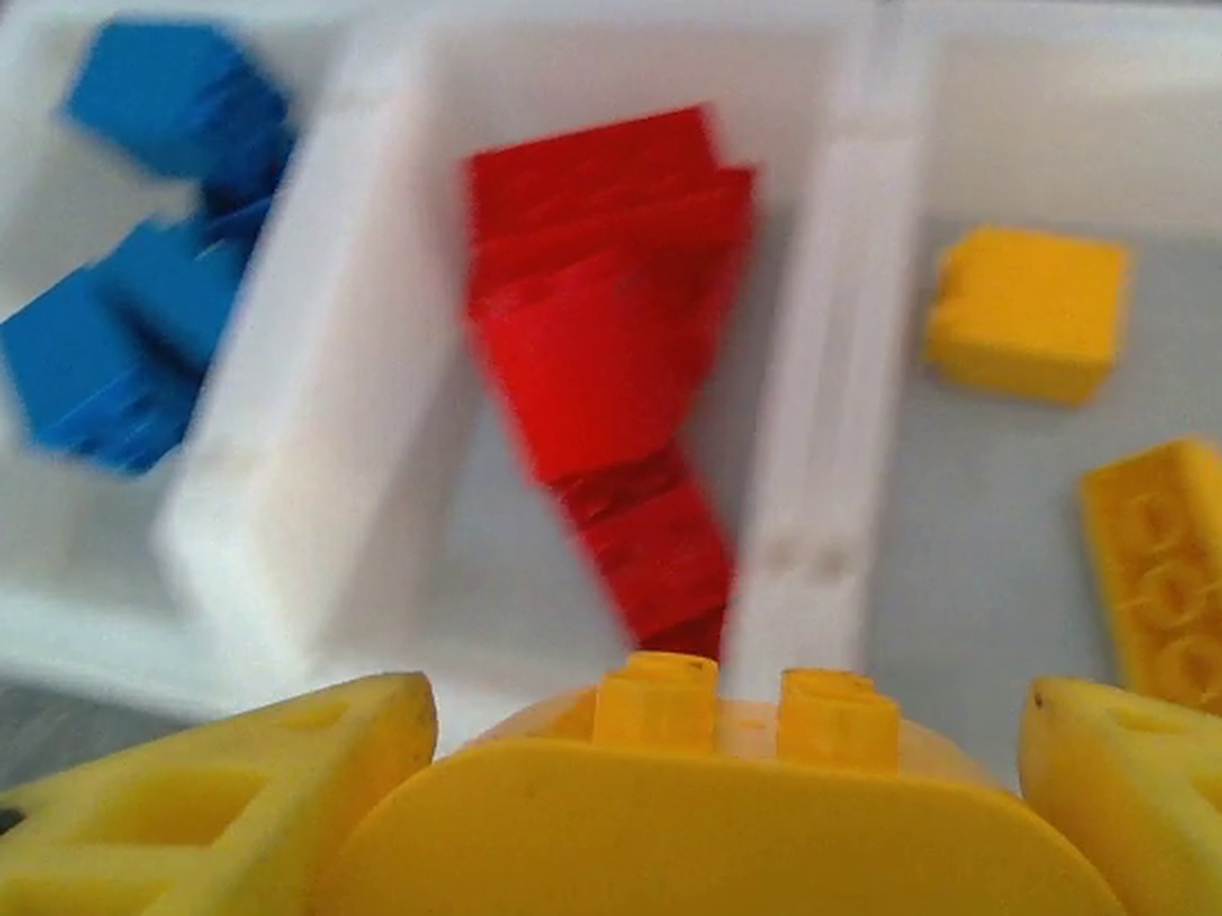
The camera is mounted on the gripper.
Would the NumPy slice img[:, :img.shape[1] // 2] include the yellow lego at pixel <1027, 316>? no
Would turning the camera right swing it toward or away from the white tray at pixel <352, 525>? away from
